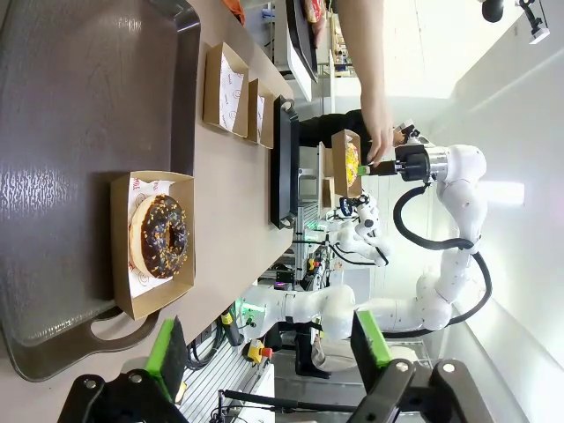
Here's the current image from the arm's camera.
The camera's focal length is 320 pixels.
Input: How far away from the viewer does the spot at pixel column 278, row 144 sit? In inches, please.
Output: 35.7
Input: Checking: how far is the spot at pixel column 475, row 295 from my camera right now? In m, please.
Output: 3.280
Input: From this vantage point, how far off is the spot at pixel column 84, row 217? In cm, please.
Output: 25.5
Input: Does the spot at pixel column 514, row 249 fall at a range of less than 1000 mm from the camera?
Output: no
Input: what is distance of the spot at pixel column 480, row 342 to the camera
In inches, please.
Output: 113.9
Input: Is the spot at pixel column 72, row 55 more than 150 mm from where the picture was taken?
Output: yes
